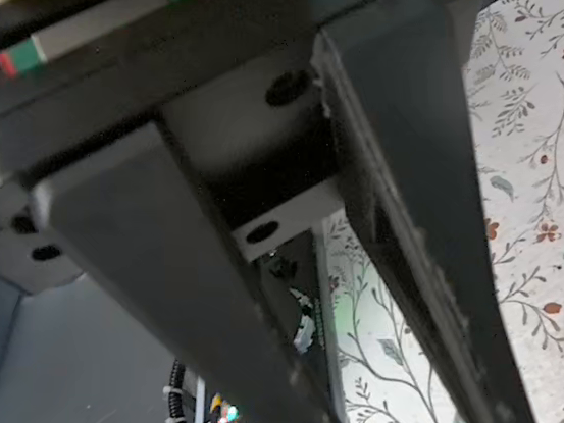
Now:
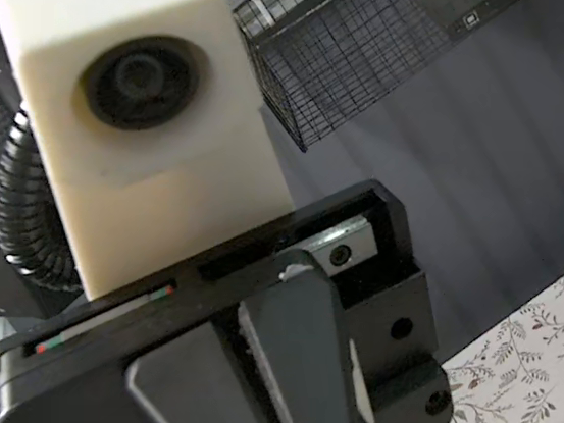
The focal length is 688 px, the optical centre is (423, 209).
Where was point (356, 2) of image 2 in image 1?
out of view
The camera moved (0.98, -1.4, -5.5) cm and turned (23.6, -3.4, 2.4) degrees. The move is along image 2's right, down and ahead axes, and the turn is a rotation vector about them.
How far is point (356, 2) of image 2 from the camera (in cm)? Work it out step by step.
Same point in image 1: out of view, so can't triangulate
Depth ≈ 63.6 cm
